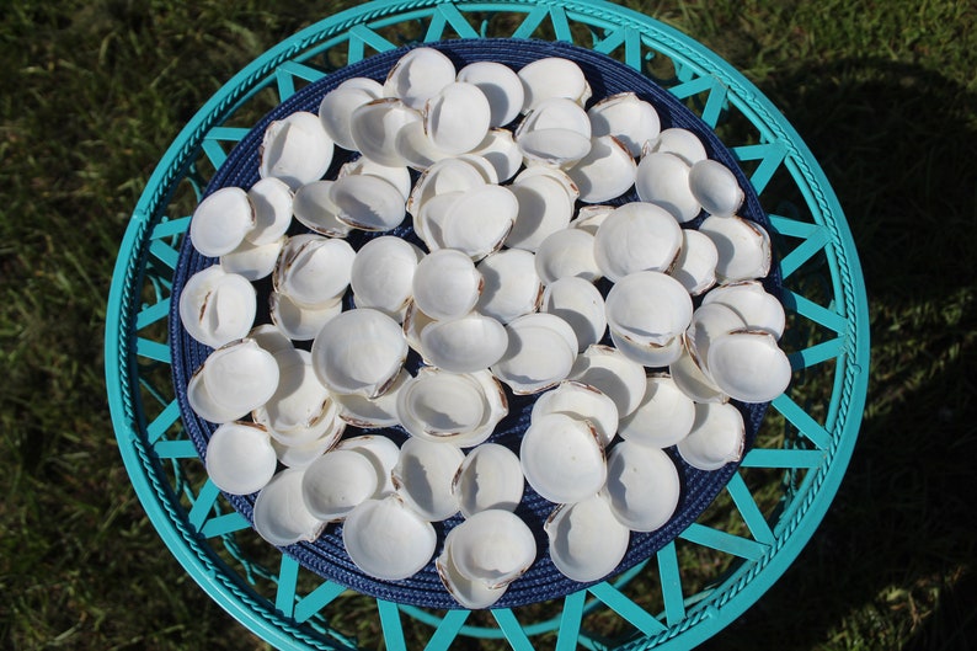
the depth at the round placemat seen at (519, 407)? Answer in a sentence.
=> The round placemat seen at (519, 407) sits about 62.1cm away.
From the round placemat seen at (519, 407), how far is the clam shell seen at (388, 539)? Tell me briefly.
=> Straight line: 11.6cm.
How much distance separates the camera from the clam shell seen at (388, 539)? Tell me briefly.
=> Depth: 59.2cm.
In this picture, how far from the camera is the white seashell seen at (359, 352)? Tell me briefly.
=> Estimated at 59.8cm.
